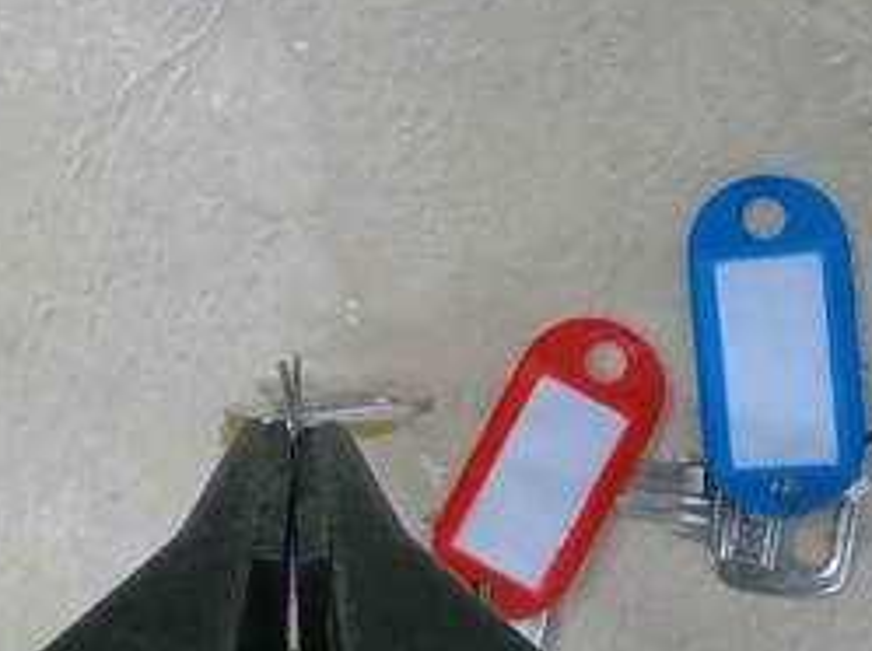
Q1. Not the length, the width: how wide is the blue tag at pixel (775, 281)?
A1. Around 2.2cm.

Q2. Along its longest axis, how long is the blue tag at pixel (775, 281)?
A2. Around 4.8cm.

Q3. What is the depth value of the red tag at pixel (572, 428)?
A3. Around 20.4cm.

